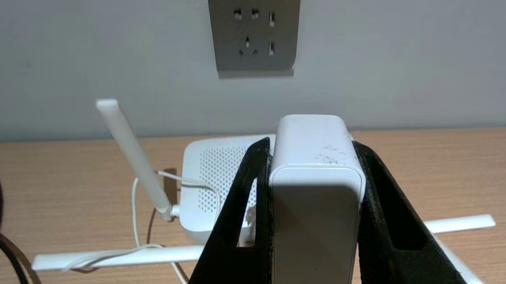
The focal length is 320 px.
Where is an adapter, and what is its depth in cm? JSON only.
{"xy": [316, 201], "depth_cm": 9.0}
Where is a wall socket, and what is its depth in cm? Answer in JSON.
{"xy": [255, 31], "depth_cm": 30.8}
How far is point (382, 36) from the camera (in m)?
0.33
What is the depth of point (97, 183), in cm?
36.7
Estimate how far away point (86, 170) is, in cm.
37.6
